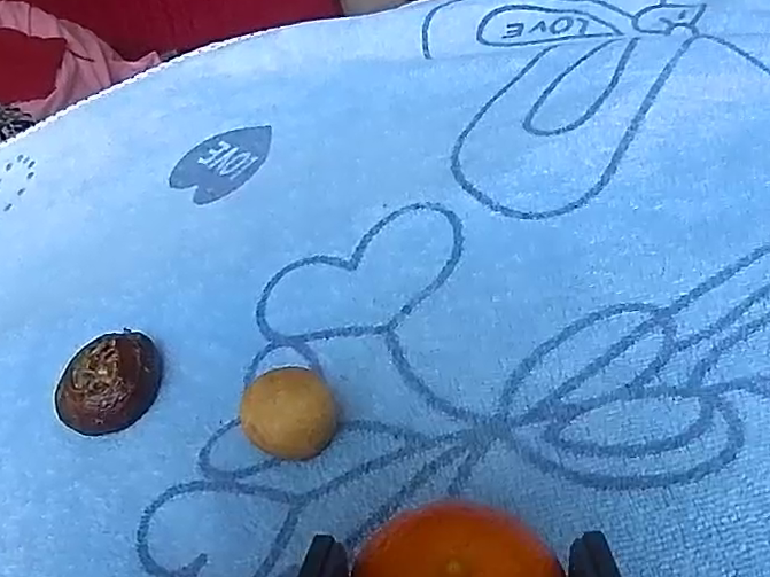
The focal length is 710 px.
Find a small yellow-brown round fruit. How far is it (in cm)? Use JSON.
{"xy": [289, 410], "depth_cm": 18.2}
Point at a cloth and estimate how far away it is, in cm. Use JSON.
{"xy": [634, 244], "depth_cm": 21.7}
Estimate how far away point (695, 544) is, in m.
0.142
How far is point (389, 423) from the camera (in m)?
0.188
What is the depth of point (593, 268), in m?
0.215
